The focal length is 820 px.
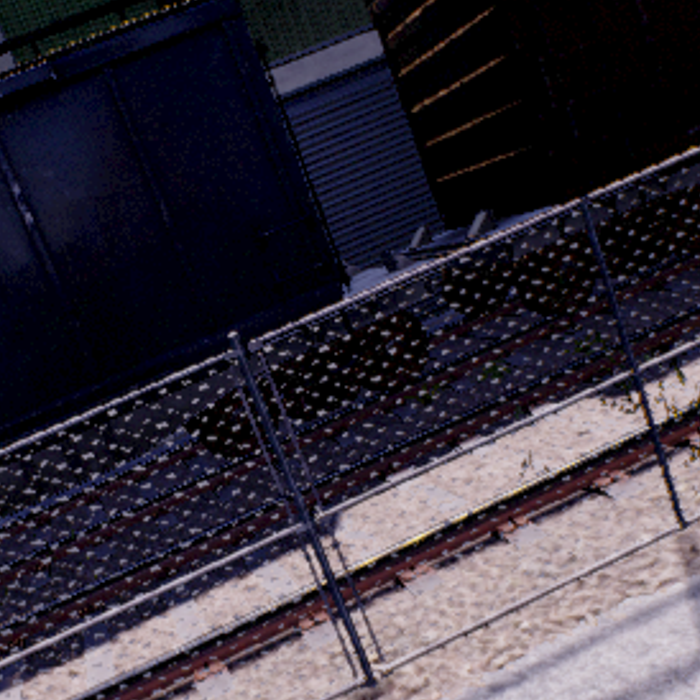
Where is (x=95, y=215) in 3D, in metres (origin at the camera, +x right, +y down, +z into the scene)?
(-2.68, -1.38, 8.30)

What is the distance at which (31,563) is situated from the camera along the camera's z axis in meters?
8.47

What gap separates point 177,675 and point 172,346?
13.8 ft

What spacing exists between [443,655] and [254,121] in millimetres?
6073

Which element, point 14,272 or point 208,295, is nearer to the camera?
point 14,272

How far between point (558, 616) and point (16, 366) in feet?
19.1

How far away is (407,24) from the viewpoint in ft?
38.3

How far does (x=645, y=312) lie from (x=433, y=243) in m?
2.83

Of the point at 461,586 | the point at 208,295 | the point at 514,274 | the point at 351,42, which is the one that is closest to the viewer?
the point at 461,586

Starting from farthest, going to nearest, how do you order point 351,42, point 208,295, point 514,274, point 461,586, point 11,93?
1. point 351,42
2. point 514,274
3. point 208,295
4. point 11,93
5. point 461,586

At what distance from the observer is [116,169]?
8.36 metres

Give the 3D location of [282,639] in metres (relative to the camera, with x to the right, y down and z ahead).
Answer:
(-0.48, 1.96, 5.35)

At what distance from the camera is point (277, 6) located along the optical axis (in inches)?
557

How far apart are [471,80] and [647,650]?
26.7 feet

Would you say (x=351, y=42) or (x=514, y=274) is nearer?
(x=514, y=274)

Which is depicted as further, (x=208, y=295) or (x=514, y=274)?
(x=514, y=274)

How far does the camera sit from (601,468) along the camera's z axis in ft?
20.1

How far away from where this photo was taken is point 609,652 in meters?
4.40

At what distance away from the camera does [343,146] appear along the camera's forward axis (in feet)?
48.8

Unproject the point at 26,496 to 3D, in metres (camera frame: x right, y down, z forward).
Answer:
(-3.51, 1.59, 8.27)

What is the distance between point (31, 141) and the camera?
8057 millimetres

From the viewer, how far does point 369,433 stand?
9.47 metres

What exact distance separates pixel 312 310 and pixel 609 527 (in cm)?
448
